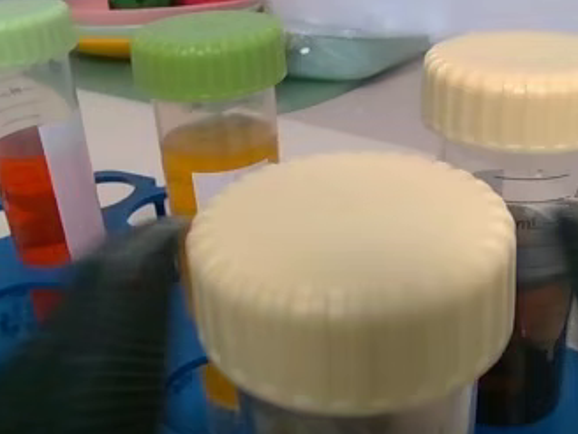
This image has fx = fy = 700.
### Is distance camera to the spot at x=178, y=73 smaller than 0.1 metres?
No.

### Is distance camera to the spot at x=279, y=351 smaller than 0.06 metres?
No.

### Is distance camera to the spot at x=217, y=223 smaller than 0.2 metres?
Yes.

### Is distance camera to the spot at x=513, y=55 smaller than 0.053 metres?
No.

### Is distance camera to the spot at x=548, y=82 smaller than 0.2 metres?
Yes.

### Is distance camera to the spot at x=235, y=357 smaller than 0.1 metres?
Yes.

